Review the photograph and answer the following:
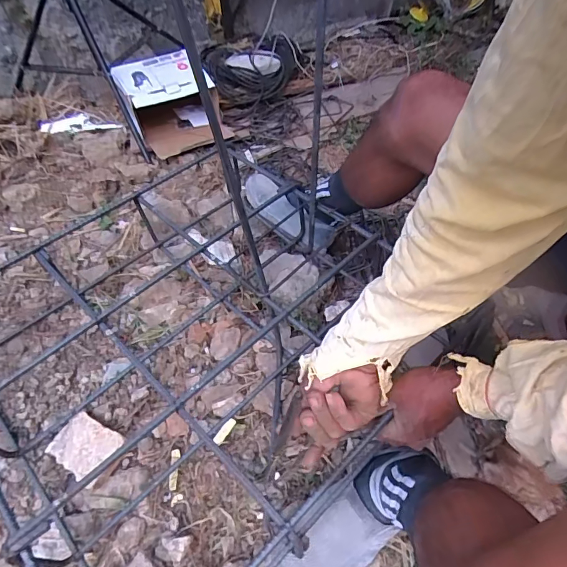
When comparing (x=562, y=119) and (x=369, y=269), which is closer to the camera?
(x=562, y=119)

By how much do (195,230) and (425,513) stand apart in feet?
2.219

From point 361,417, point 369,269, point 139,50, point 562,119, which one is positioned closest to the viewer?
point 562,119

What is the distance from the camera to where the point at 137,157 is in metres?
1.101

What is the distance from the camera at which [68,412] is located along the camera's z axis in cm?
69.7

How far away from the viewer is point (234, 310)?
80.3 centimetres

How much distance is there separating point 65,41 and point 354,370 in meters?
1.329

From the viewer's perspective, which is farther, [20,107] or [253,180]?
[20,107]

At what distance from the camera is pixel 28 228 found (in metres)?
0.943

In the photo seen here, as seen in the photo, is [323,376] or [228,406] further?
[228,406]

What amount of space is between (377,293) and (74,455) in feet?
1.669

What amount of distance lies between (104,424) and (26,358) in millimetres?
207

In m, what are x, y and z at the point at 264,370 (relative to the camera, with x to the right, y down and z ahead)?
(-0.032, 0.151, 0.751)

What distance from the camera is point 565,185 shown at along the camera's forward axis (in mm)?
254

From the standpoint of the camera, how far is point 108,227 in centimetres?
95.2

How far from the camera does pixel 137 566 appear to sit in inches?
22.01

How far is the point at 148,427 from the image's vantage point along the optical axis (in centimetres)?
50.2

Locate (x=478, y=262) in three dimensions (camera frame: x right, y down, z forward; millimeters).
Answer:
(148, -16, 312)

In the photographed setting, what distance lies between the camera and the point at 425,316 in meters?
0.377

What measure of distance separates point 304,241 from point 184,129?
550 millimetres

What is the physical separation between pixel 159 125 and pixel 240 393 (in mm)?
785

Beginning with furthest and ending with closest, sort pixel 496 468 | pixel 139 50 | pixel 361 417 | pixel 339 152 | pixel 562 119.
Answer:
pixel 139 50
pixel 339 152
pixel 496 468
pixel 361 417
pixel 562 119

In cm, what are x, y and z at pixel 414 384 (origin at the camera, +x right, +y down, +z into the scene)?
(14.2, 10.8, 45.3)
